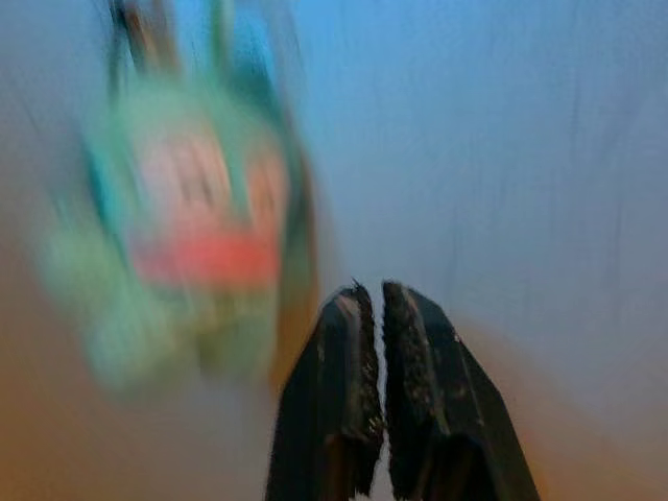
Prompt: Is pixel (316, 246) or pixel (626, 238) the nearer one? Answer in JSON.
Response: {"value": "pixel (626, 238)"}

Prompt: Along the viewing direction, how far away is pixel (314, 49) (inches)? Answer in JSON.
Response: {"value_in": 5.4}

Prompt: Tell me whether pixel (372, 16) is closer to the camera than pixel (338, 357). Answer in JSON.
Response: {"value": false}

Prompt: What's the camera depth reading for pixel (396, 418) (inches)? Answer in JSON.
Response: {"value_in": 3.2}

